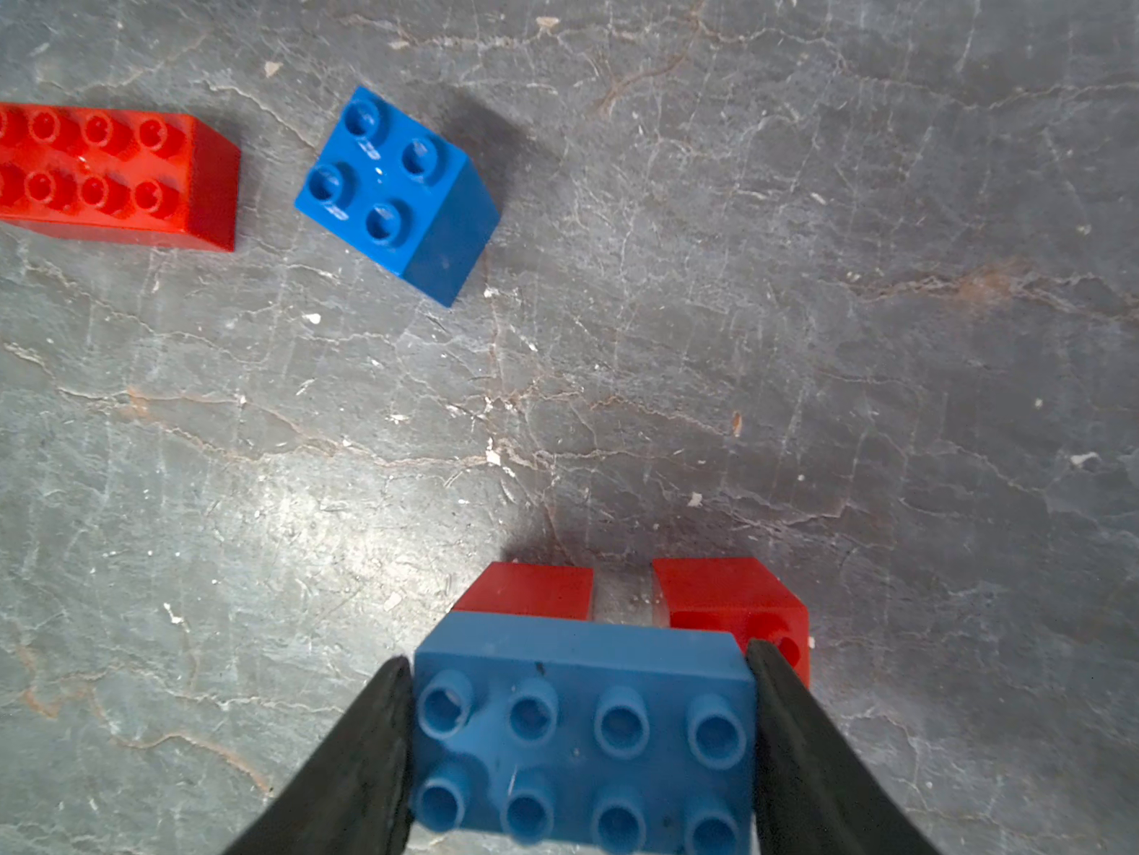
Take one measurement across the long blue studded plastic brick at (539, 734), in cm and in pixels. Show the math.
Real size ≈ 5.3 cm
Opposite edges: (417, 724), (752, 752)
Size in pixels = √((752 - 417)² + (752 - 724)²) = 336 px
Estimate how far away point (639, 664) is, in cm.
9.2
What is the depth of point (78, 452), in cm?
16.4
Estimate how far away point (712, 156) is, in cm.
15.0
